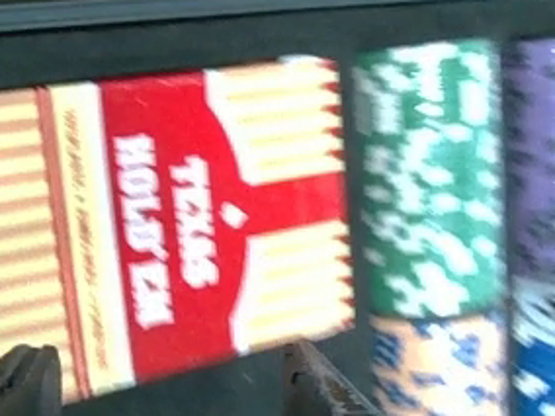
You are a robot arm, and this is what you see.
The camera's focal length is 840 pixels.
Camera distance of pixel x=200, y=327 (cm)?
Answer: around 18.7 cm
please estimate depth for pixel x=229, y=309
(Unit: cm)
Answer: around 19.0 cm
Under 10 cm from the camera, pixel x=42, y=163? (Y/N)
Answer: N
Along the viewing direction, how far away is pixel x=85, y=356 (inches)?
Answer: around 6.8 in
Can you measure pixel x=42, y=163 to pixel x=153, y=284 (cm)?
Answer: around 3.6 cm
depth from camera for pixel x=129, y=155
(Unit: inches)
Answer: around 6.8 in
